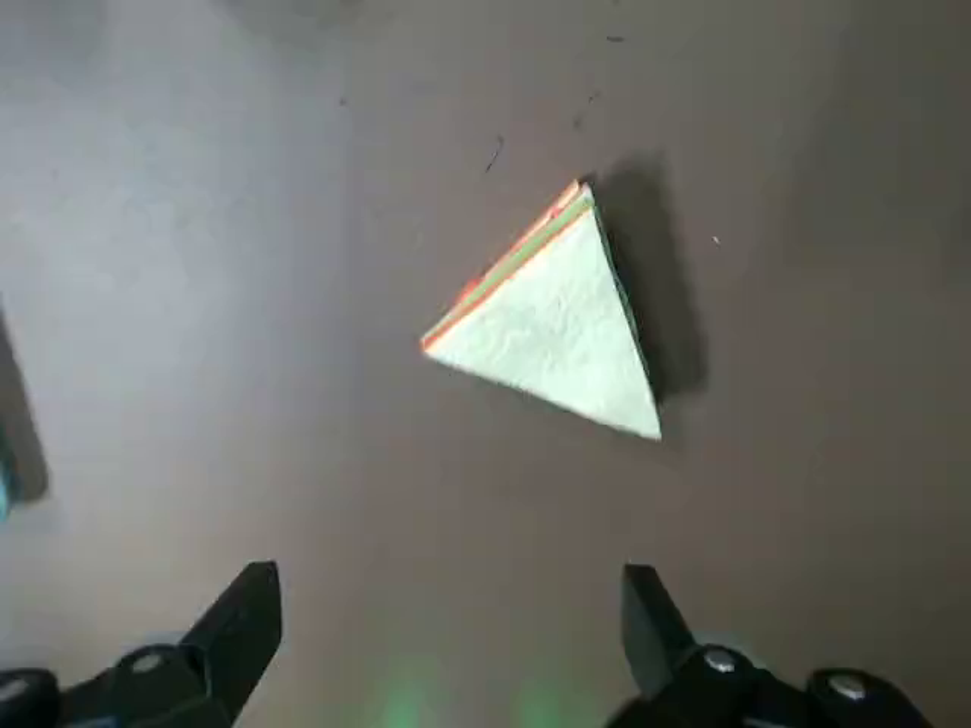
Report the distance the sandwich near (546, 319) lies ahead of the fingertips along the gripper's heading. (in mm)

About 161 mm.

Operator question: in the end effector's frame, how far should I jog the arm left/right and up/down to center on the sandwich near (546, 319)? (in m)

0.039 m right, 0.061 m up.

